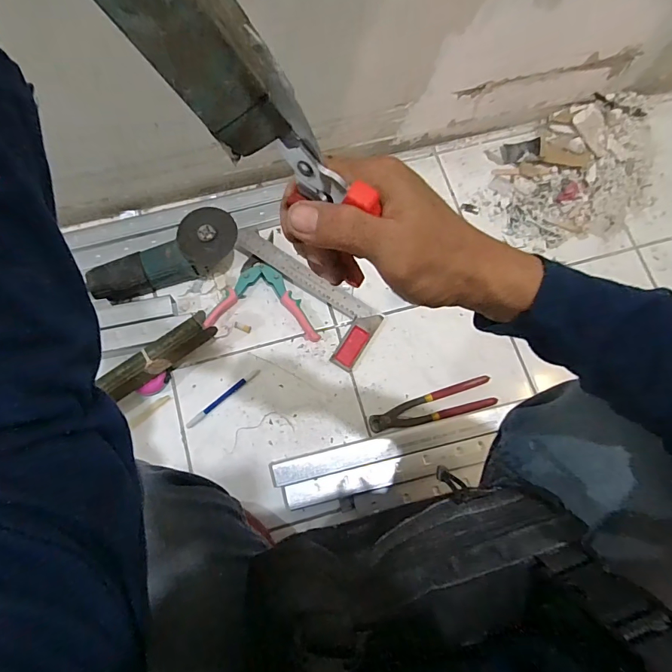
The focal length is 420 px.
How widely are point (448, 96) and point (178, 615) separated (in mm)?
873

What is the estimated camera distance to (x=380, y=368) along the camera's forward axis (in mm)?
746

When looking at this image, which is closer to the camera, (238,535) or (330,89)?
(238,535)

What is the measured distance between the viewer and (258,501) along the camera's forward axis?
2.166ft

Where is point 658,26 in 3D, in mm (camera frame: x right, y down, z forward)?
(555, -533, 801)

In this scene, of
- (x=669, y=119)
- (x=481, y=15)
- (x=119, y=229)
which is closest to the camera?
(x=481, y=15)

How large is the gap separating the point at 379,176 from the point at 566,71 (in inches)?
33.12

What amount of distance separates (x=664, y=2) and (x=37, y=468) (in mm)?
1073

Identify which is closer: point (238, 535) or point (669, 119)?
point (238, 535)

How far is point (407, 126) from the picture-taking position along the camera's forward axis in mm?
830

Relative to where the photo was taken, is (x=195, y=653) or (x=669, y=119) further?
(x=669, y=119)

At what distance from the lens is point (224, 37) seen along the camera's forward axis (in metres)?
0.17

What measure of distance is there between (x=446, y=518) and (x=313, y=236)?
0.21m

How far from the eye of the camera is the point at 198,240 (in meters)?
0.70

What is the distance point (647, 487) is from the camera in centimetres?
31.1

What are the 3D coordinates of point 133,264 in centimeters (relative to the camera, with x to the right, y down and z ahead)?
(-35.3, -12.2, 71.4)

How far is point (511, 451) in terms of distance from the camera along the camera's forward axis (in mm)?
382

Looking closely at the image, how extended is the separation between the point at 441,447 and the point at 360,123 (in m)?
0.59

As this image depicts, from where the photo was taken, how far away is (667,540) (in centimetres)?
29.9

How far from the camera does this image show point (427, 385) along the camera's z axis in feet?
2.44

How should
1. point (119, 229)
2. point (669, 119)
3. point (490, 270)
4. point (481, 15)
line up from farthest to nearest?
point (669, 119)
point (119, 229)
point (481, 15)
point (490, 270)

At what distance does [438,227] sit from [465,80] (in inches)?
27.22

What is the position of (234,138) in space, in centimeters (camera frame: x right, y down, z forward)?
(-5.1, -9.5, 20.9)
